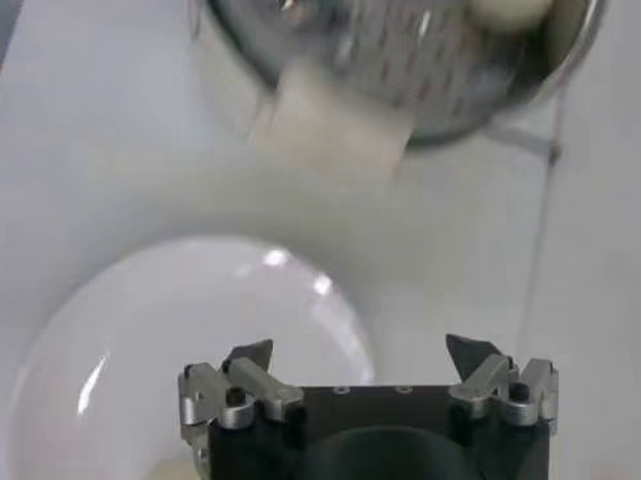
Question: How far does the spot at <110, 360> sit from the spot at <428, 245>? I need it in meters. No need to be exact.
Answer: 0.34 m

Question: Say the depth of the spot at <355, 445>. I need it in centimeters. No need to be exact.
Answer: 13 cm

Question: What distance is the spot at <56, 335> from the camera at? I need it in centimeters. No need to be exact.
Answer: 36 cm

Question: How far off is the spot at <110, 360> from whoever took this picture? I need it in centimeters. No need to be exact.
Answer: 38 cm

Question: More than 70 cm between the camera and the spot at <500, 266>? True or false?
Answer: false

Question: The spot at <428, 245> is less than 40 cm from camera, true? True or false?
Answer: false

